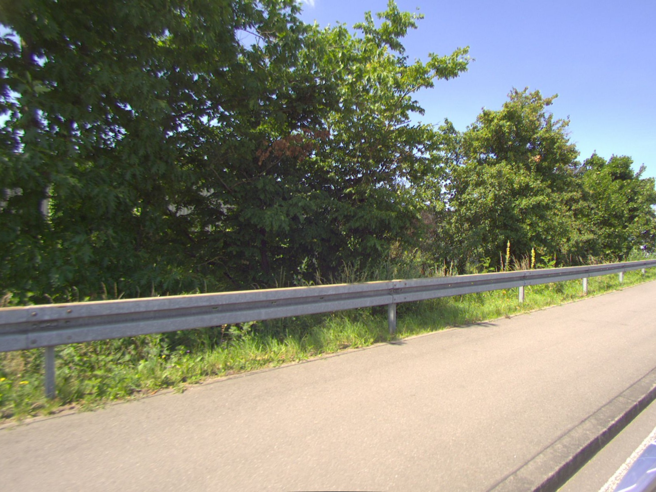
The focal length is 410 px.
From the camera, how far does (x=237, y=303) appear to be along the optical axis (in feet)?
38.3

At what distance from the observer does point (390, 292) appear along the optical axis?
5550mm

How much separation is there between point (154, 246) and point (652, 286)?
47.2 feet

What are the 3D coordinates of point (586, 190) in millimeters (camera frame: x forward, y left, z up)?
(19718, -12757, 2624)

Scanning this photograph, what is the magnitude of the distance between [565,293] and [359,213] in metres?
5.48

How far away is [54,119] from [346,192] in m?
6.27

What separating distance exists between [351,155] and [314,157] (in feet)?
3.16

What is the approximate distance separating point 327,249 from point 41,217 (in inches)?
260

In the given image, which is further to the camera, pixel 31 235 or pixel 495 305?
pixel 495 305

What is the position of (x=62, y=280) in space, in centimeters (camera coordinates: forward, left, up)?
(465, 299, -37)

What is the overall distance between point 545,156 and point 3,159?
15.4 meters

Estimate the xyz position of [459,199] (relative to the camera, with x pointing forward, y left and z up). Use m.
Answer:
(13.48, -4.41, 1.48)

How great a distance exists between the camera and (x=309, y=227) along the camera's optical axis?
30.9 feet

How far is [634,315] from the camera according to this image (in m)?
7.57

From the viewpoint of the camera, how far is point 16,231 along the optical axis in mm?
5314

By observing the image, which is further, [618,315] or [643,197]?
[643,197]

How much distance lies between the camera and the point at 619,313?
7.76 meters

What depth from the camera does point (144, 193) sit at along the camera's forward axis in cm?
769

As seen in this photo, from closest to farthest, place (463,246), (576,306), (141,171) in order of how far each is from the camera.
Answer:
(141,171), (576,306), (463,246)

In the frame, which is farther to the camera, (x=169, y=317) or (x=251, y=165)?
(x=169, y=317)

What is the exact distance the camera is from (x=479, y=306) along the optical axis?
7.81 m

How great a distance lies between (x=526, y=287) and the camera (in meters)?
9.88

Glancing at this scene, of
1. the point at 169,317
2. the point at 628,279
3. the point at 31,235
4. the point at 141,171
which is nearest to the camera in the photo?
the point at 31,235
